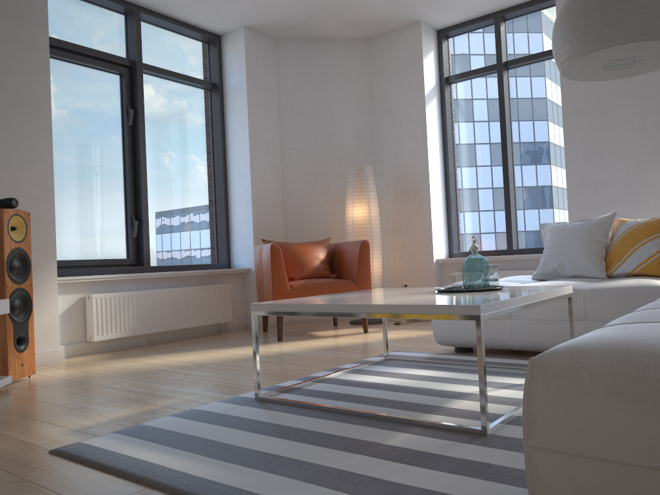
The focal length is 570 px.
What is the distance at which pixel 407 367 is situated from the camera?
10.4ft

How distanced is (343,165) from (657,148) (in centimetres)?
290

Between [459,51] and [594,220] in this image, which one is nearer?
[594,220]

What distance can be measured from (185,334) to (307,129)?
2466 mm

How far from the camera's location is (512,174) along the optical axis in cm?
563

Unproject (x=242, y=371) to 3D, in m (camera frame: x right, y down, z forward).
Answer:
(-0.52, 0.73, 3.35)

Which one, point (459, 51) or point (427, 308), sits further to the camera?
point (459, 51)

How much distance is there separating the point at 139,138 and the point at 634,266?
4020 millimetres

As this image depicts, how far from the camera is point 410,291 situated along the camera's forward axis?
2953mm

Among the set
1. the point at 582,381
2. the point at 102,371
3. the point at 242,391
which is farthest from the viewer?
the point at 102,371

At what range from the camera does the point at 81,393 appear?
2.95 metres

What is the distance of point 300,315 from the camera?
2.39 m

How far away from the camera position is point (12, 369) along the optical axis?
10.7 ft

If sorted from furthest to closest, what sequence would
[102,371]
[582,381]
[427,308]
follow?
[102,371] > [427,308] > [582,381]

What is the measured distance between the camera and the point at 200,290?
512 centimetres

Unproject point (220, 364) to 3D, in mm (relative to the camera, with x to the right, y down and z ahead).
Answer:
(-694, 743, 3630)

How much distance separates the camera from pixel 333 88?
20.0 feet

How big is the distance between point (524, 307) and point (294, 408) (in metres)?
1.01

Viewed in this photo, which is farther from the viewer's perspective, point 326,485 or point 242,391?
point 242,391

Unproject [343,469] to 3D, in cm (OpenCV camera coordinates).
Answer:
(4, 64, 165)

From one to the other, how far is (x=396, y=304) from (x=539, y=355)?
3.23ft

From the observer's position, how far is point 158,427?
2.19 m

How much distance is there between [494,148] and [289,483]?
4854mm
